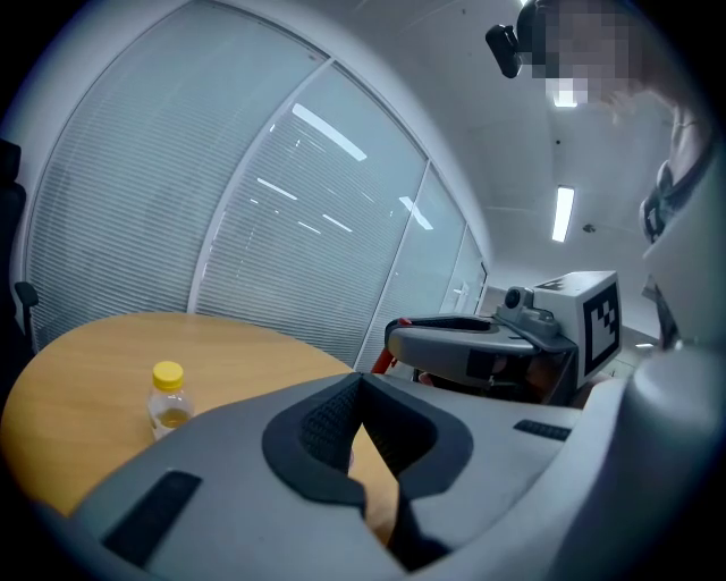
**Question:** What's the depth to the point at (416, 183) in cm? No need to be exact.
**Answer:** 126 cm

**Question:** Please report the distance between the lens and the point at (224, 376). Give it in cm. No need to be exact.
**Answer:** 37 cm

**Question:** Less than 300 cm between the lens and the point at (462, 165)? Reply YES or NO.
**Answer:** YES

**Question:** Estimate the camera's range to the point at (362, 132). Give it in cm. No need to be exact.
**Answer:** 86 cm

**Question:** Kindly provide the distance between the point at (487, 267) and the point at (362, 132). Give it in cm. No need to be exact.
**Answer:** 340 cm

